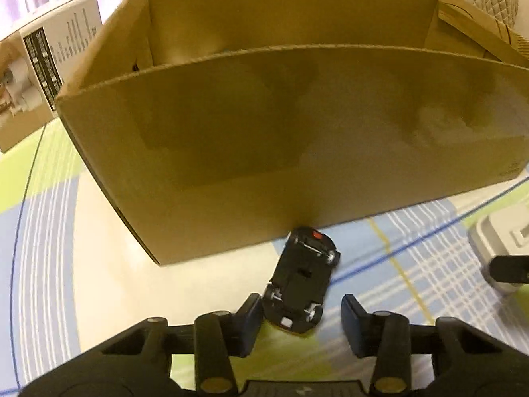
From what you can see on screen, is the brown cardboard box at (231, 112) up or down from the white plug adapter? Up
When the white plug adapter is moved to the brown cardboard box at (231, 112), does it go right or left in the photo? Left
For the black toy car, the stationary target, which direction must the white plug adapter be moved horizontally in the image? Left
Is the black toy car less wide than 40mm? Yes
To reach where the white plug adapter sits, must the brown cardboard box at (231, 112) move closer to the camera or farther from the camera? Farther
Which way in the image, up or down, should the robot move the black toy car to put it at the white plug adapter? Up
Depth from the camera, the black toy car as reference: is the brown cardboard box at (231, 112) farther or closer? Closer
